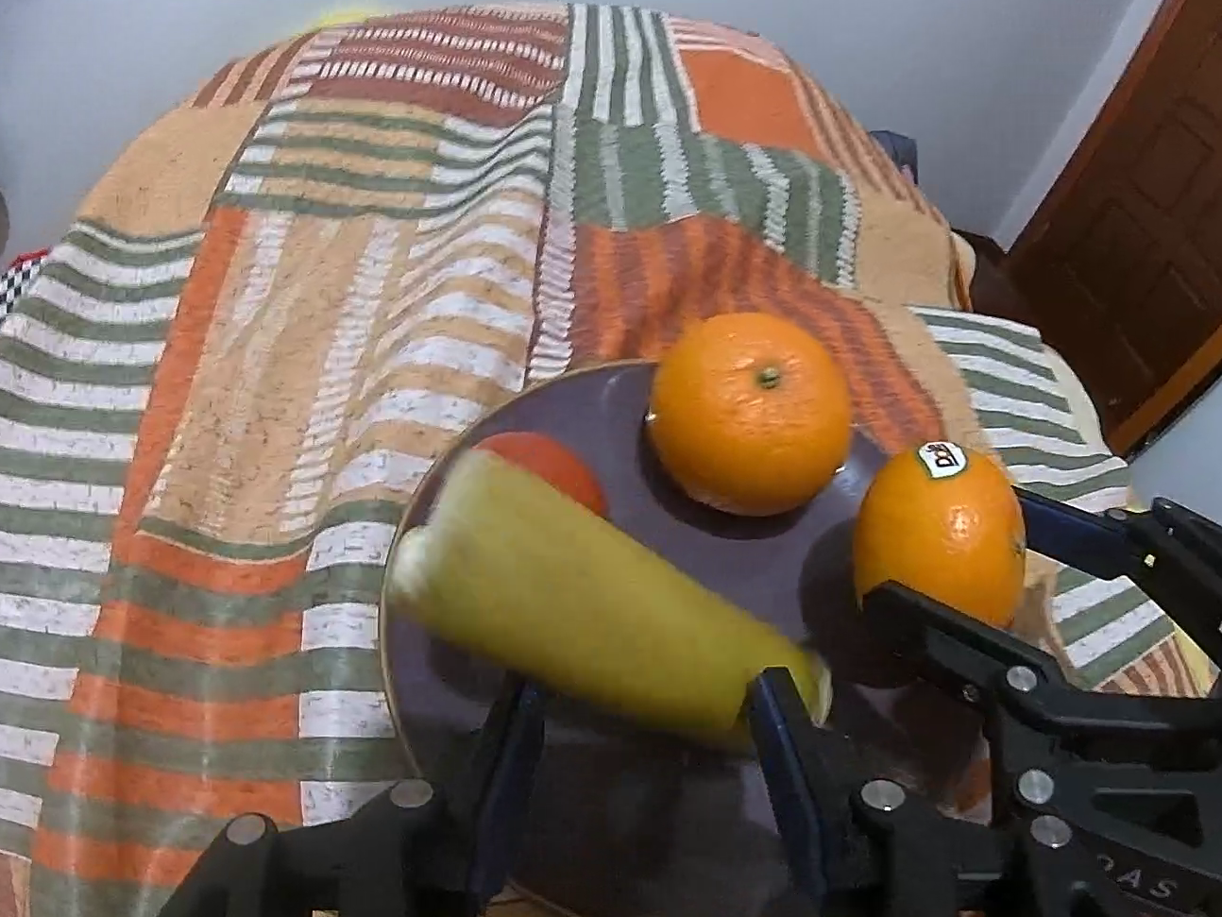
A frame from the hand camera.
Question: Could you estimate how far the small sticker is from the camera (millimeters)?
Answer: 140 millimetres

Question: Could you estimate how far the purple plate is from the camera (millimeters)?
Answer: 139 millimetres

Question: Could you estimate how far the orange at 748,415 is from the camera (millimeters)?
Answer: 162 millimetres

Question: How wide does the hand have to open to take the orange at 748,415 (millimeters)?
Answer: 64 millimetres

